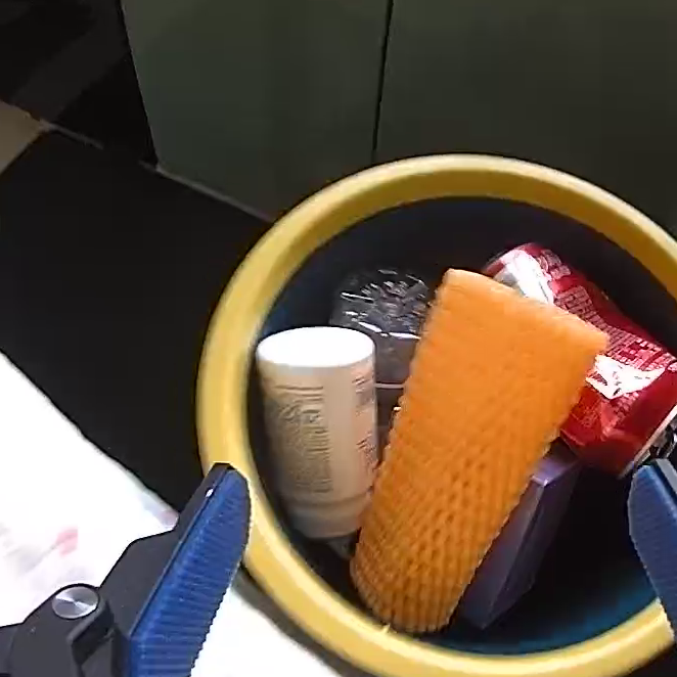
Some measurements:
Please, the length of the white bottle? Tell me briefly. I'd say 9.0 cm.
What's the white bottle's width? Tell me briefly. My estimate is 4.2 cm.
